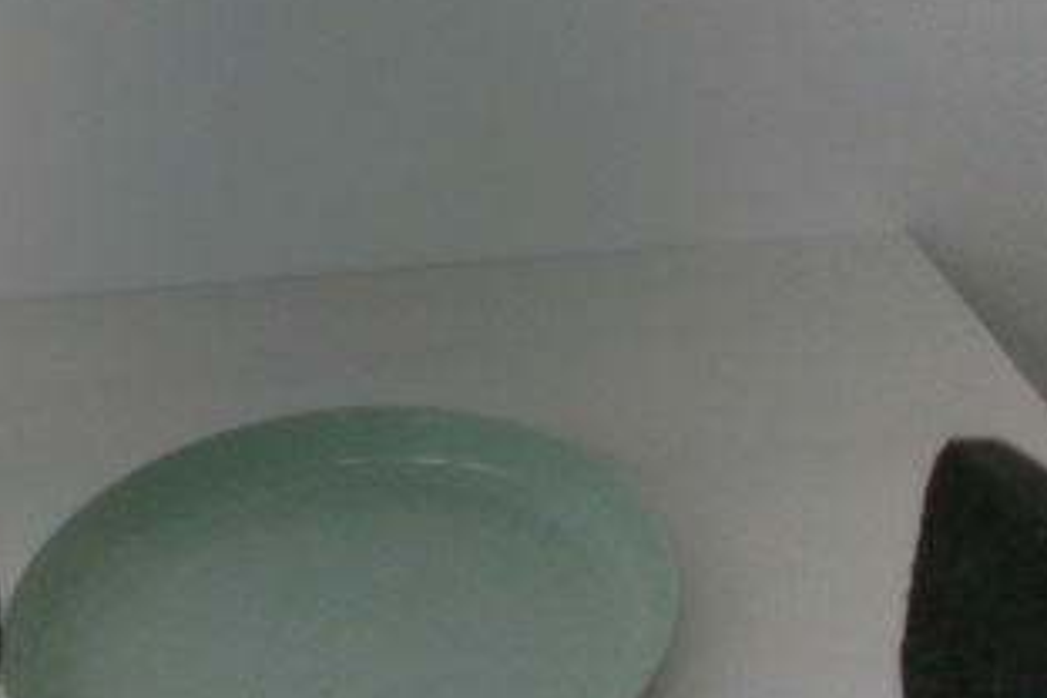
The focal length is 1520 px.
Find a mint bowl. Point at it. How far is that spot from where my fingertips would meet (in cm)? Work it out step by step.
Where the fingertips would meet: at (457, 552), depth ≈ 11.9 cm
Mint bowl: at (343, 585), depth ≈ 45.5 cm
Forward = object depth − fingertip depth = 45.5 − 11.9 = 33.6 cm
Right of the fingertips ≈ -1.5 cm
Down from the fingertips ≈ 9.9 cm
Total distance = √(forward² + right² + down²) = √(33.6² + (-1.5)² + 9.9²) = 35.1 cm
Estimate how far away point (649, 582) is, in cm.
43.7
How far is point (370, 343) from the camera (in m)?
0.61
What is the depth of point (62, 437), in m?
0.56
